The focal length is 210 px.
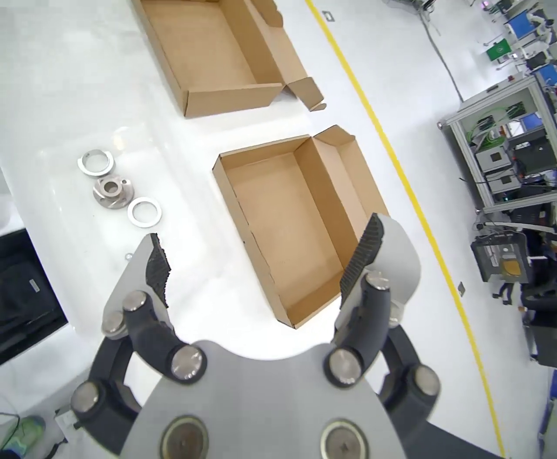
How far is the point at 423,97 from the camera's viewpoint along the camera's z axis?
2257 millimetres

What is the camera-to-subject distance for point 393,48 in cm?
220.4

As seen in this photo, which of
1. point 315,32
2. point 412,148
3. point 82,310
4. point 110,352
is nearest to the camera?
point 110,352

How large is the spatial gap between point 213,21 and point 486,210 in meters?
3.328

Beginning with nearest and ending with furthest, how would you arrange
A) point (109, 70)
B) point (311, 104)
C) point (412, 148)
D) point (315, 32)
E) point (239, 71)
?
point (109, 70) → point (239, 71) → point (311, 104) → point (315, 32) → point (412, 148)

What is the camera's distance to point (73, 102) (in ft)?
1.091

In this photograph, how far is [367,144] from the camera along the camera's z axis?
68.15 inches

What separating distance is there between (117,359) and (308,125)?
574 millimetres

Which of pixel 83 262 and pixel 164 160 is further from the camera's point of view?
pixel 164 160

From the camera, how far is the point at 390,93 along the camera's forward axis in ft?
6.575

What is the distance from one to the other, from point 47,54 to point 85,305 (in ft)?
1.408

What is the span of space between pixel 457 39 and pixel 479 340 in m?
4.491

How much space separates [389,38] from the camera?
222.6 cm

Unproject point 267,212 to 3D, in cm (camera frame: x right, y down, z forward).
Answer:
(-0.1, -2.0, 43.9)

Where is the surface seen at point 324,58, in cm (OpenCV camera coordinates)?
(49.5, -139.8, 171.5)

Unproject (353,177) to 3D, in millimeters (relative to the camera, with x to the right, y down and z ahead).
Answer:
(253, -131, 606)

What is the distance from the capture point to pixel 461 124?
2199mm

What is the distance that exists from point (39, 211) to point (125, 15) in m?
0.420

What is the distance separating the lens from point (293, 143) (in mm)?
435

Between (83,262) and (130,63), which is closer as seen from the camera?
(83,262)

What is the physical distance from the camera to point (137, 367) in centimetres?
30.7

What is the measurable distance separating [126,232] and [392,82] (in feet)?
8.974

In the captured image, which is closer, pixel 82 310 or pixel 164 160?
pixel 82 310
